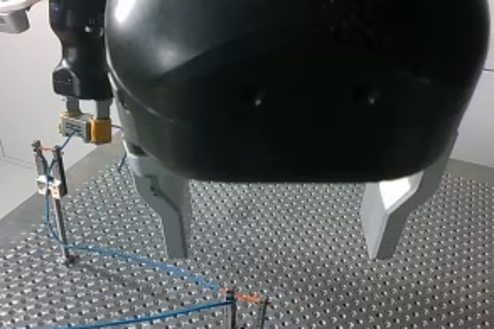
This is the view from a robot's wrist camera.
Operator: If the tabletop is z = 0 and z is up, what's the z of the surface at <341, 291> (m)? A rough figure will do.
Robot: Its height is 0.00 m.
